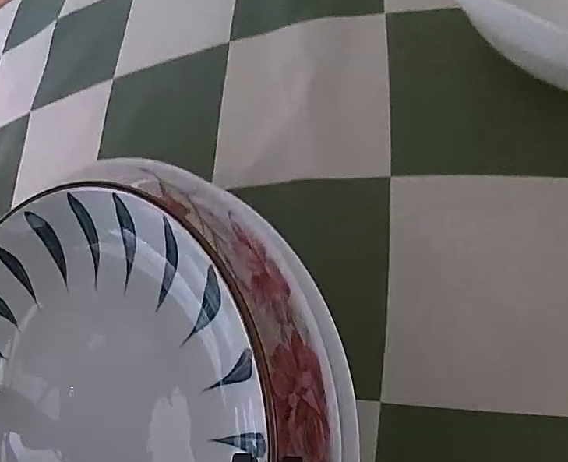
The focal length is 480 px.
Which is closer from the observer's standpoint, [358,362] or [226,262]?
[226,262]

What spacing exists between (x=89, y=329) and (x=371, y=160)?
123mm

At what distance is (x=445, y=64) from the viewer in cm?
17.6

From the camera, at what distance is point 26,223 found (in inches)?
6.81

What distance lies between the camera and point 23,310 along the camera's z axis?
0.602ft

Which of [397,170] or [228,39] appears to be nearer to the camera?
[397,170]

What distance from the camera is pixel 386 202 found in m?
0.170

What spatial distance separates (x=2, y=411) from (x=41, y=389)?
0.093ft

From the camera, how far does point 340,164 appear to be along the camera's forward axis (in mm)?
182

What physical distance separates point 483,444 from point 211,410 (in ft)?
0.290

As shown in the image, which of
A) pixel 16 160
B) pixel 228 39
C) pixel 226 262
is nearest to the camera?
pixel 226 262

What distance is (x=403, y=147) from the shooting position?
17.3 centimetres

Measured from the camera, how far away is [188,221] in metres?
0.135

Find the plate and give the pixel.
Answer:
[104,393]

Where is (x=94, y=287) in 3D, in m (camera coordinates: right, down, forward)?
(-0.070, 0.019, 0.170)

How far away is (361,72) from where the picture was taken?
18.9cm

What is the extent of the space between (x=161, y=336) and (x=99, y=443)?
0.053 metres

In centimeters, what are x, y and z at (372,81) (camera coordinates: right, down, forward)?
(3.5, -6.1, 18.6)
